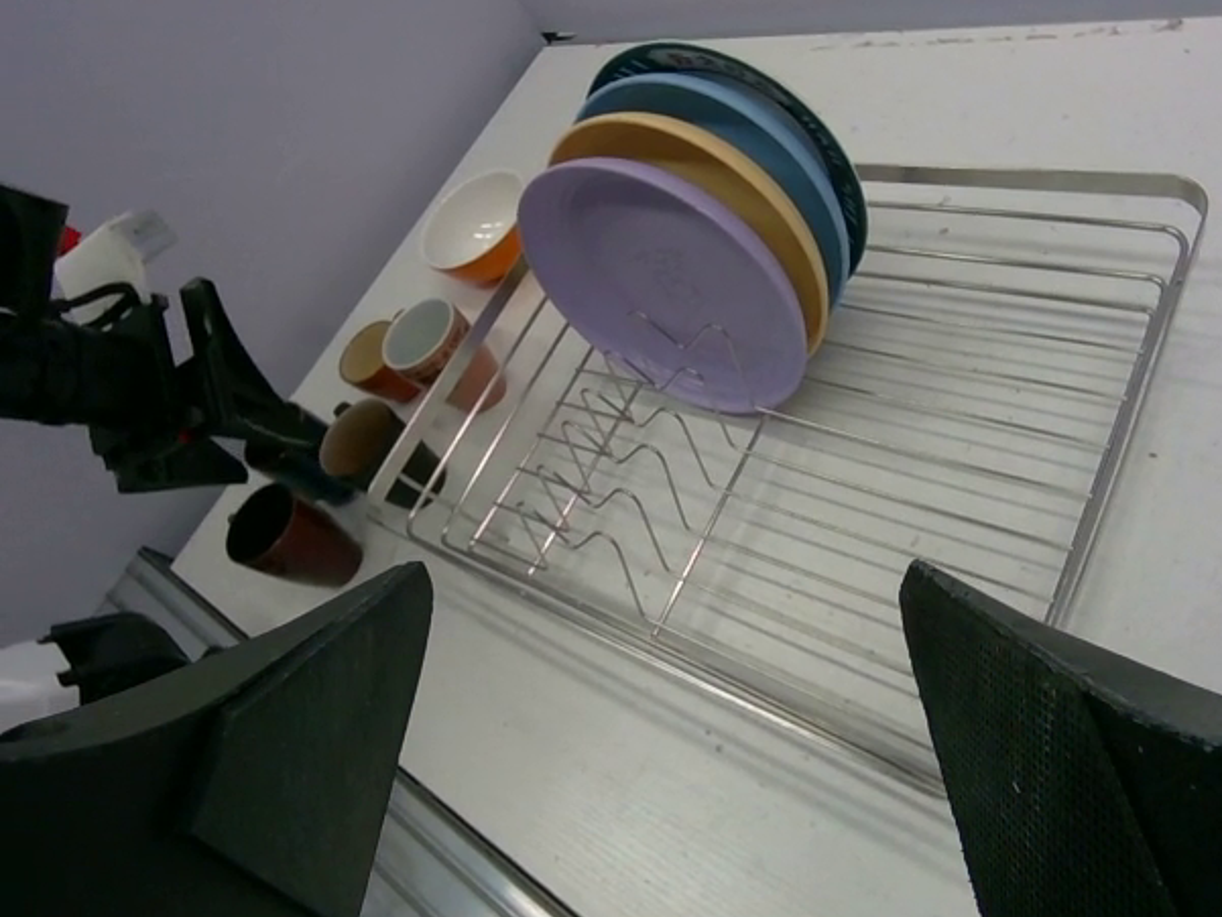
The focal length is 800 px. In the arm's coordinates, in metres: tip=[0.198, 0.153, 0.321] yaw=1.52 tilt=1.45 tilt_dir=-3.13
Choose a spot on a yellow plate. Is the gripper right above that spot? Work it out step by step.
Yellow plate: pixel (698, 157)
Where the gripper would land: (939, 795)
Gap right in the image ≈ -0.041 m
Gap up in the image ≈ 0.277 m
Image right, in the arm's axes = (cos(yaw), sin(yaw)) = (cos(1.52), sin(1.52)) = (0.051, 0.999)
Image up, in the arm's axes = (-sin(yaw), cos(yaw)) = (-0.999, 0.051)
Move = gap right × image right + gap up × image up = -0.041 × (0.051, 0.999) + 0.277 × (-0.999, 0.051) = (-0.279, -0.027) m
Goal = tip + move = (0.198, 0.153) + (-0.279, -0.027) = (-0.081, 0.126) m
Distance to move = √((-0.279)² + (-0.027)²) = 0.280 m
Lined up (within 0.02 m)? 0.280 ≥ 0.02, so no
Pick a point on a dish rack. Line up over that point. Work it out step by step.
Dish rack: pixel (735, 549)
Where the gripper would land: (939, 795)
Gap right in the image ≈ -0.100 m
Gap up in the image ≈ 0.149 m
Image right, in the arm's axes = (cos(yaw), sin(yaw)) = (cos(1.52), sin(1.52)) = (0.051, 0.999)
Image up, in the arm's axes = (-sin(yaw), cos(yaw)) = (-0.999, 0.051)
Move = gap right × image right + gap up × image up = -0.100 × (0.051, 0.999) + 0.149 × (-0.999, 0.051) = (-0.154, -0.092) m
Goal = tip + move = (0.198, 0.153) + (-0.154, -0.092) = (0.044, 0.061) m
Distance to move = √((-0.154)² + (-0.092)²) = 0.179 m
Lined up already (within 0.02 m)? 0.179 ≥ 0.02, so no
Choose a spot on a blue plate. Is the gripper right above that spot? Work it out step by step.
Blue plate: pixel (694, 98)
Where the gripper would land: (939, 795)
Gap right in the image ≈ -0.039 m
Gap up in the image ≈ 0.313 m
Image right, in the arm's axes = (cos(yaw), sin(yaw)) = (cos(1.52), sin(1.52)) = (0.051, 0.999)
Image up, in the arm's axes = (-sin(yaw), cos(yaw)) = (-0.999, 0.051)
Move = gap right × image right + gap up × image up = -0.039 × (0.051, 0.999) + 0.313 × (-0.999, 0.051) = (-0.315, -0.023) m
Goal = tip + move = (0.198, 0.153) + (-0.315, -0.023) = (-0.117, 0.130) m
Distance to move = √((-0.315)² + (-0.023)²) = 0.316 m
Lined up (within 0.02 m)? 0.316 ≥ 0.02, so no
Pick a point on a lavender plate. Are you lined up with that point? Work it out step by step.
Lavender plate: pixel (647, 265)
Where the gripper would land: (939, 795)
Gap right in the image ≈ -0.105 m
Gap up in the image ≈ 0.290 m
Image right, in the arm's axes = (cos(yaw), sin(yaw)) = (cos(1.52), sin(1.52)) = (0.051, 0.999)
Image up, in the arm's axes = (-sin(yaw), cos(yaw)) = (-0.999, 0.051)
Move = gap right × image right + gap up × image up = -0.105 × (0.051, 0.999) + 0.290 × (-0.999, 0.051) = (-0.295, -0.090) m
Goal = tip + move = (0.198, 0.153) + (-0.295, -0.090) = (-0.097, 0.063) m
Distance to move = √((-0.295)² + (-0.090)²) = 0.308 m
Lined up (within 0.02 m)? 0.308 ≥ 0.02, so no
